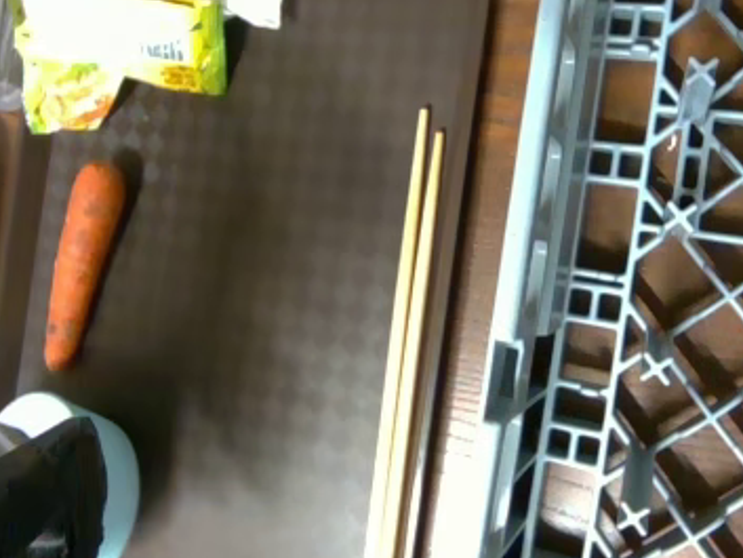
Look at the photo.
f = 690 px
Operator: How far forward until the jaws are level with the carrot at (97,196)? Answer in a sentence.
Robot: The carrot at (97,196) is 298 mm ahead.
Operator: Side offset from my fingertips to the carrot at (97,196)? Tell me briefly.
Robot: Something like 204 mm to the left.
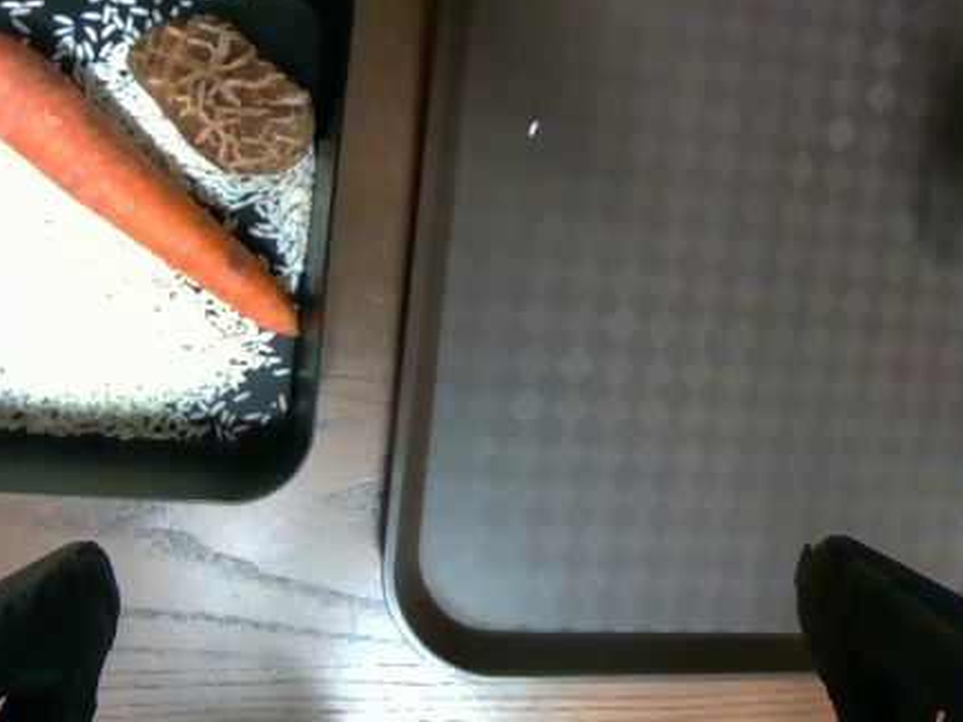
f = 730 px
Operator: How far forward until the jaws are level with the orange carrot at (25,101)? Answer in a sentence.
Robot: The orange carrot at (25,101) is 157 mm ahead.
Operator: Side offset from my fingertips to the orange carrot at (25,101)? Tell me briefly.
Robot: Something like 133 mm to the left.
